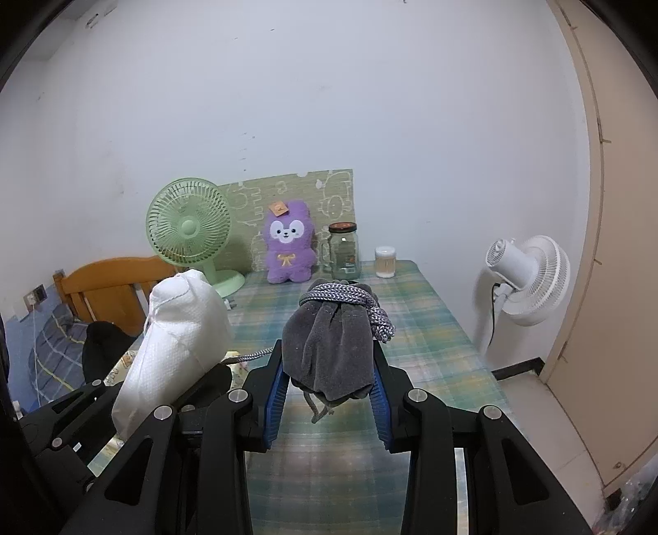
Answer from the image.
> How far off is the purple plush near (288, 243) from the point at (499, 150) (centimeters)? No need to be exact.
74 cm
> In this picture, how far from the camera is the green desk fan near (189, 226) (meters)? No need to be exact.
0.50 m
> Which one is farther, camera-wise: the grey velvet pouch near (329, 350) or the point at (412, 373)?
The point at (412, 373)
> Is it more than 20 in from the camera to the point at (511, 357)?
Yep
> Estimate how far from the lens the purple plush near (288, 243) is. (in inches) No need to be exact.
25 in
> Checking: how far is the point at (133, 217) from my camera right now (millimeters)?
679 mm
